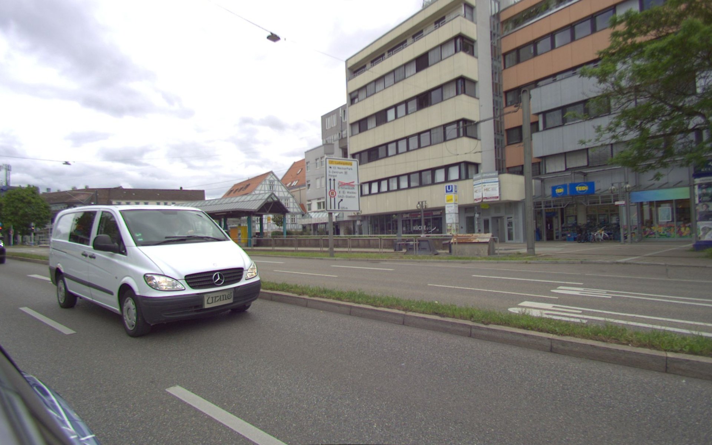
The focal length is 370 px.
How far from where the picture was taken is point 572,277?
1166 centimetres

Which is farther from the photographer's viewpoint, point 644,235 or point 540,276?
point 644,235

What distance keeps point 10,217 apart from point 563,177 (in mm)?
92251

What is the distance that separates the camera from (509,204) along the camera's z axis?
32.1m

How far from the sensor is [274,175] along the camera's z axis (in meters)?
63.6

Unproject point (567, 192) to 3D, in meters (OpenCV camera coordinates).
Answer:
(16.02, -2.06, 27.26)

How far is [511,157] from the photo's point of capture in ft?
121

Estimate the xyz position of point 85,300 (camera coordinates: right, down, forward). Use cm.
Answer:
(-557, 163, 777)

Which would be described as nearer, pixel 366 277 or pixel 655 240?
pixel 366 277

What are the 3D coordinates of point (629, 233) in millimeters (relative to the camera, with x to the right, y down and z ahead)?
(20476, 893, 27109)

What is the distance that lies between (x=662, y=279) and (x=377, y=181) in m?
33.0

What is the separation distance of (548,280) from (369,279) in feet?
17.1

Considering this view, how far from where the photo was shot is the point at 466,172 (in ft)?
113

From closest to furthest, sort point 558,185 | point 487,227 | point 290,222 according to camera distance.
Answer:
point 558,185
point 487,227
point 290,222

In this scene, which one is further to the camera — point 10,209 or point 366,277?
point 10,209

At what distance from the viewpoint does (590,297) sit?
25.2 ft

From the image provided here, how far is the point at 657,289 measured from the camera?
8.89 meters

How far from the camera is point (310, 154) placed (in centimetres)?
5685

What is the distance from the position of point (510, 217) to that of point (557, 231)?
5391 mm

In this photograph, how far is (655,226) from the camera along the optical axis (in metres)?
26.0

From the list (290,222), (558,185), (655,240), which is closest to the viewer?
(655,240)

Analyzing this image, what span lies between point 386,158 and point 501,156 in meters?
12.0

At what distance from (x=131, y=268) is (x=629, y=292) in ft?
33.2
